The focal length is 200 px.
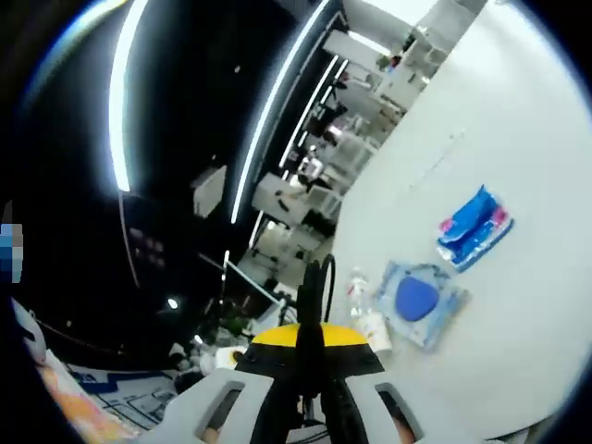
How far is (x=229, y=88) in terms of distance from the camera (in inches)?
84.17

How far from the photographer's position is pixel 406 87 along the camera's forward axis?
2098 mm

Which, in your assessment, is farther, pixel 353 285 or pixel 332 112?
pixel 332 112

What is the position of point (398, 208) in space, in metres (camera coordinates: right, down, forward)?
(0.270, -0.064, 0.524)

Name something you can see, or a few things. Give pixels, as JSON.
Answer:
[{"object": "cable", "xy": [330, 289]}]

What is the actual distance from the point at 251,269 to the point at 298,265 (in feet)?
5.211

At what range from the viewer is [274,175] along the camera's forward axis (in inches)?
205.41

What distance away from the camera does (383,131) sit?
8.337 ft

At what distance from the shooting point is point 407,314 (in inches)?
11.24

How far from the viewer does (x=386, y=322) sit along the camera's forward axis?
33.7cm

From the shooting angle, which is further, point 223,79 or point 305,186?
point 305,186

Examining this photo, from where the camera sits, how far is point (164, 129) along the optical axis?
155.2cm

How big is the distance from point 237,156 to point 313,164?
150.7 centimetres

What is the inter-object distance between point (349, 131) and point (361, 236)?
2.340 m

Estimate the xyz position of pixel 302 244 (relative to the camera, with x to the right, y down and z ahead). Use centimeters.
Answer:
(-8.6, 32.6, 445.4)

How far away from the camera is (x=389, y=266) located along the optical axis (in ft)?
1.284

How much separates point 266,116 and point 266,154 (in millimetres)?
1681

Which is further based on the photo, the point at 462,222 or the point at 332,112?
the point at 332,112
